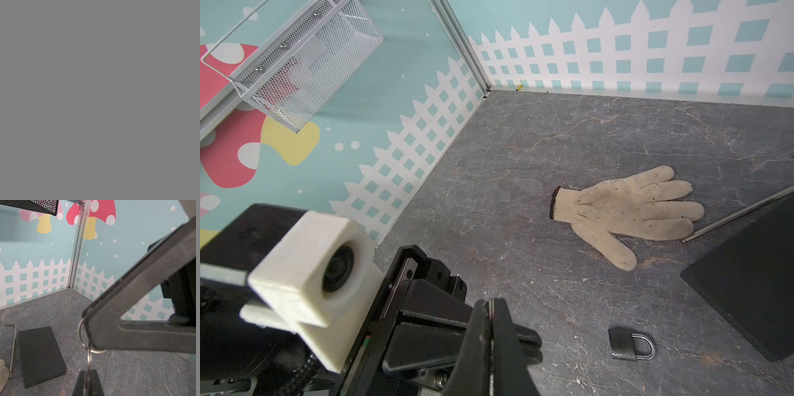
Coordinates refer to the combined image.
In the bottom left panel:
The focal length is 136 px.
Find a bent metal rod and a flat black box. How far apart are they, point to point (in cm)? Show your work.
Bent metal rod: at (13, 347), depth ≈ 38.9 cm
Flat black box: at (40, 354), depth ≈ 36.9 cm
Gap across the image ≈ 8.5 cm
Depth gap = 38.9 - 36.9 = 2.0 cm
Straight-line distance = √(gap across the image² + depth gap²) = √(8.5² + 2.0²) = 8.7 cm
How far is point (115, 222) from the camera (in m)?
0.611
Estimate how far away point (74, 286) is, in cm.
85.2
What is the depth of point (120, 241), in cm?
61.9
